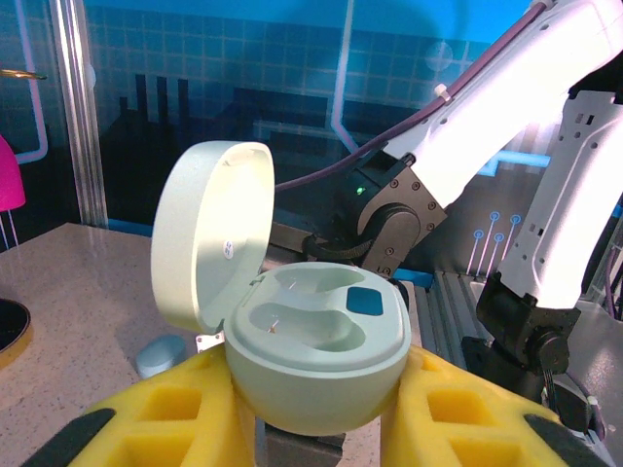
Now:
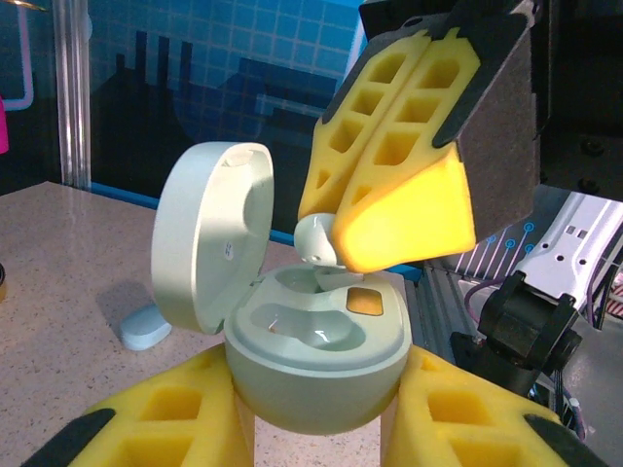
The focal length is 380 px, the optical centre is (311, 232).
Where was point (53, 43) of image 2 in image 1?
[61, 95]
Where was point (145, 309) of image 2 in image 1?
[158, 341]
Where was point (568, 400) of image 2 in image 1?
[586, 398]
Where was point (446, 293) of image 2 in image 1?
[457, 296]
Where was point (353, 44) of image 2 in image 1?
[340, 62]
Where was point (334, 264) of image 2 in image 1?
moved
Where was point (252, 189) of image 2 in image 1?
moved
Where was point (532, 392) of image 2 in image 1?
[547, 392]
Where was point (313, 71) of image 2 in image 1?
[304, 93]
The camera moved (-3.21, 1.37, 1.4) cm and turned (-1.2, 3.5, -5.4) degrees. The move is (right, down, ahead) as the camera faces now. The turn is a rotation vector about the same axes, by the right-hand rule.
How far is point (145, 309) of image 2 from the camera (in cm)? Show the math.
Same point in image 1: (158, 341)
Lens distortion: small
Corrected for the turn = (158, 341) rotated by (1.2, -3.5, 5.4) degrees = (122, 319)
Disparity in x = 122 - 145 = -23 px
Pixels from centre = 122 - 311 = -189 px
Depth = (focal length * move right - pixels from centre * move ahead) / disparity = (380 * (-3.21) - (-189) * 1.4) / (-23) = (-1219.8 - (-264.6)) / (-23) = -955.2 / (-23) = 41.5 cm
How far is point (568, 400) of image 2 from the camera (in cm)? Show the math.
Same point in image 1: (586, 398)
Lens distortion: small
Corrected for the turn = (586, 398) rotated by (1.2, -3.5, 5.4) degrees = (534, 405)
Disparity in x = 534 - 568 = -34 px
Pixels from centre = 534 - 311 = 223 px
Depth = (focal length * move right - pixels from centre * move ahead) / disparity = (380 * (-3.21) - 223 * 1.4) / (-34) = (-1219.8 - 312.2) / (-34) = -1532 / (-34) = 45.1 cm
